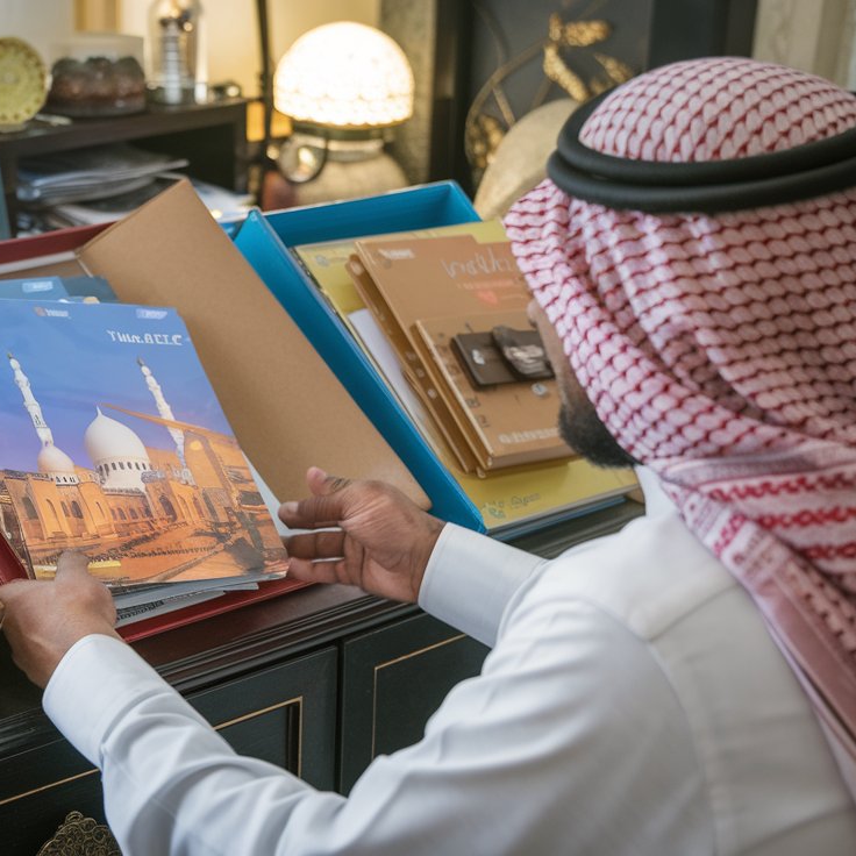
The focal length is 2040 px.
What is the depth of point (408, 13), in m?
3.211
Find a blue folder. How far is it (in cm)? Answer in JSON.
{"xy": [328, 326], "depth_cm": 188.1}
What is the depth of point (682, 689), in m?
1.324
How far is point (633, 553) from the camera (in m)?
1.368
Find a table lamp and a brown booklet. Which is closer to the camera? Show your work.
Table lamp: at (342, 112), depth ~ 286.4 cm
Brown booklet: at (430, 357), depth ~ 186.5 cm
Compare the depths: 186.5 < 286.4
Closer to the camera: brown booklet
